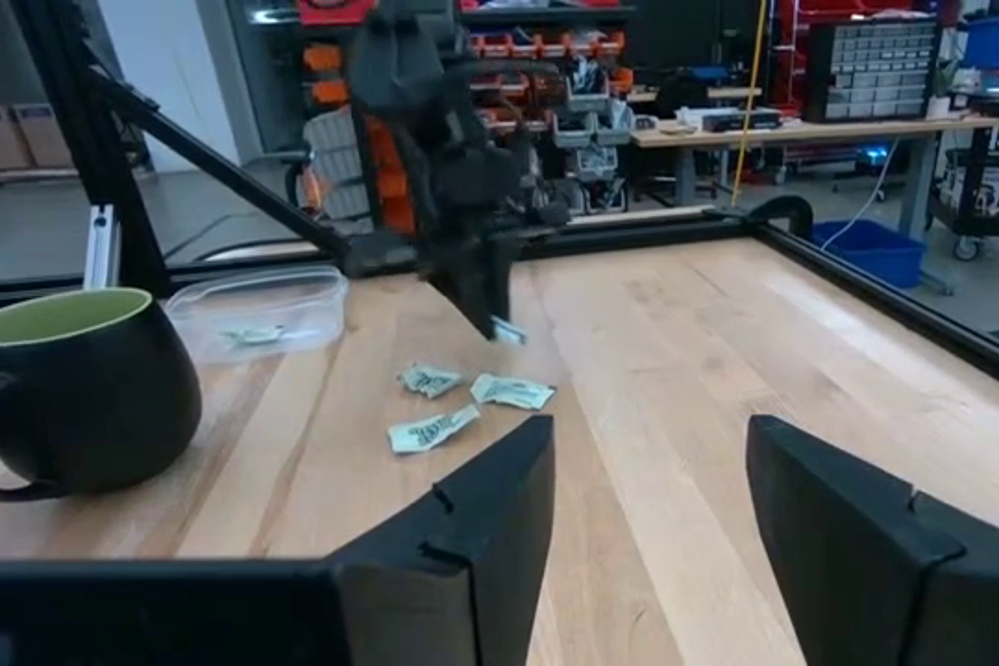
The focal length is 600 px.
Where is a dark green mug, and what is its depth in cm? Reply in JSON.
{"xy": [97, 378], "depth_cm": 32.3}
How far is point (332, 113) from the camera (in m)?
2.477
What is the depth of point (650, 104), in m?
3.284
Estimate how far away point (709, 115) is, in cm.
256.6
